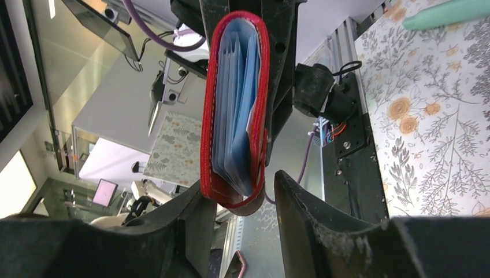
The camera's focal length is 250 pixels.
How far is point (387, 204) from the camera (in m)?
0.37
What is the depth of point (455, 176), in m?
0.31
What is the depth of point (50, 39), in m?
2.76
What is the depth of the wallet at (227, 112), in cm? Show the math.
True span ≈ 2.5 cm
Edge pixels: (203, 111), (264, 114)
Span in pixels = √((264 − 203)² + (114 − 111)²) = 61 px
Distance = focal length × true span ÷ span in pixels = 250 × 2.5 ÷ 61 = 10.2 cm
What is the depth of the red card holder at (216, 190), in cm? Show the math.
True span ≈ 2.5 cm
Edge pixels: (203, 111), (264, 114)
Span in pixels = √((264 − 203)² + (114 − 111)²) = 61 px
Distance = focal length × true span ÷ span in pixels = 250 × 2.5 ÷ 61 = 10.2 cm
